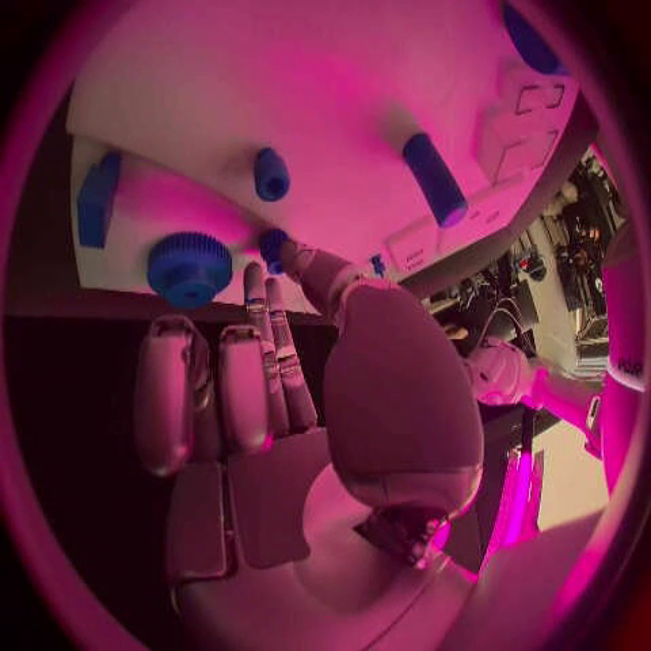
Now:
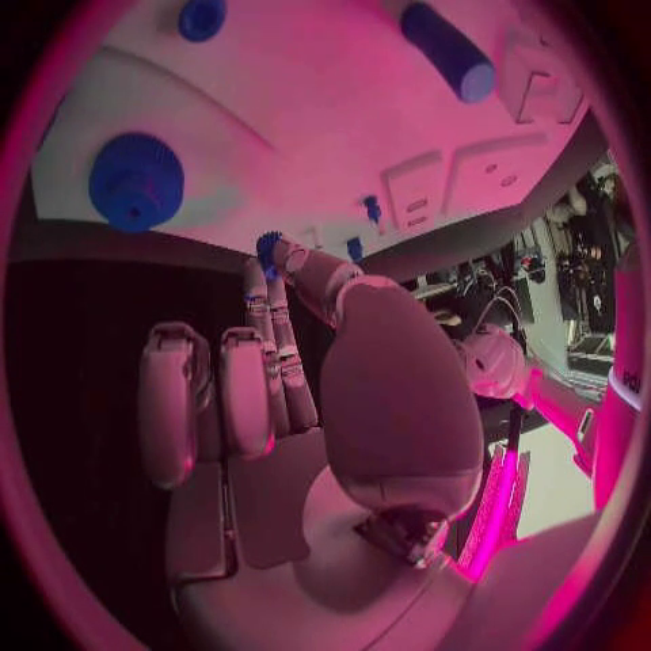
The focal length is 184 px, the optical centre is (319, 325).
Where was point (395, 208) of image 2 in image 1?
[396, 260]
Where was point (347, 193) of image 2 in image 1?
[357, 257]
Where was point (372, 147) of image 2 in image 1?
[377, 225]
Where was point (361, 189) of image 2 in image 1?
[368, 252]
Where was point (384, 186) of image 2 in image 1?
[386, 248]
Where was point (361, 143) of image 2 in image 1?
[368, 225]
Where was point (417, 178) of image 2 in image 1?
[413, 238]
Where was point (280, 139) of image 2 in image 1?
[308, 232]
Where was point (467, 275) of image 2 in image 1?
[468, 288]
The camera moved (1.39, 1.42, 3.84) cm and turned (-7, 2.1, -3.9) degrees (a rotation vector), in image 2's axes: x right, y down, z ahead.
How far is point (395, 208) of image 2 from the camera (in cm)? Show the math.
Match in image 1: (396, 260)
Lens distortion: too large to triangulate
Estimated depth ≈ 16.6 cm
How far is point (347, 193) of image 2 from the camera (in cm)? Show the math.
Match in image 1: (357, 257)
Lens distortion: too large to triangulate
Estimated depth ≈ 14.6 cm
